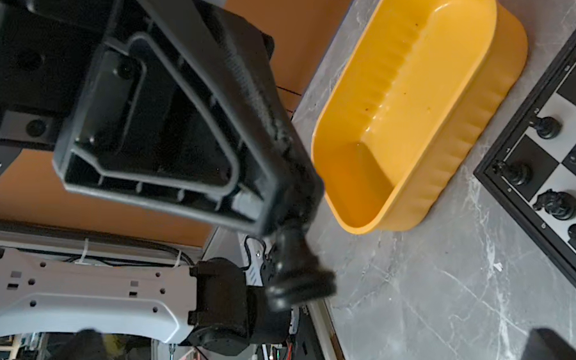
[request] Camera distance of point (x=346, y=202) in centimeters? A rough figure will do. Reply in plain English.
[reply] Somewhere near 45 cm.
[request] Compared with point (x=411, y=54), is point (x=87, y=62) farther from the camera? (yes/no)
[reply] No
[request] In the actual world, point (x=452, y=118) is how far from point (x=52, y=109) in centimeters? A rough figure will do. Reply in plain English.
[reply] Roughly 29 cm in a straight line.
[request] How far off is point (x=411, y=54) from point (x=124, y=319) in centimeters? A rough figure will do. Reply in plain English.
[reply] Estimated: 40 cm.
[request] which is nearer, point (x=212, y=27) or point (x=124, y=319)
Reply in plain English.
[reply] Point (x=212, y=27) sits closer.
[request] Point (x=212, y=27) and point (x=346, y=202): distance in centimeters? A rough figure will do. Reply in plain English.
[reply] That's roughly 33 cm.
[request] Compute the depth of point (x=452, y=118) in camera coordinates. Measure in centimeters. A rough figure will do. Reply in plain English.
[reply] It's about 35 cm away.
